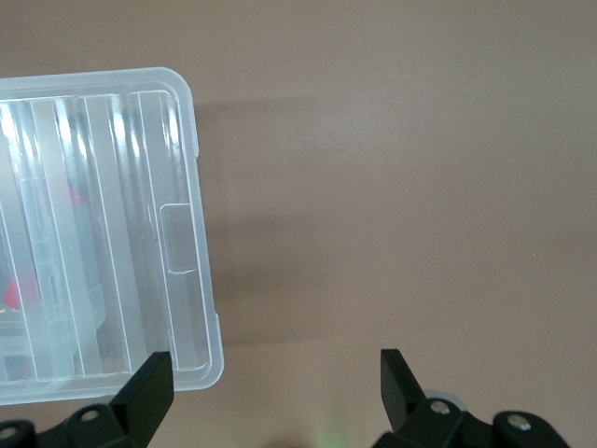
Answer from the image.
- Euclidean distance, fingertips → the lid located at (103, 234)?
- That's about 15.2in.
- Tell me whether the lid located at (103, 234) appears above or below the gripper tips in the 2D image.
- In the 2D image, the lid located at (103, 234) is above the gripper tips.
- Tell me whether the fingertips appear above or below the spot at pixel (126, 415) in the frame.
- The fingertips appear above the spot at pixel (126, 415) in the frame.
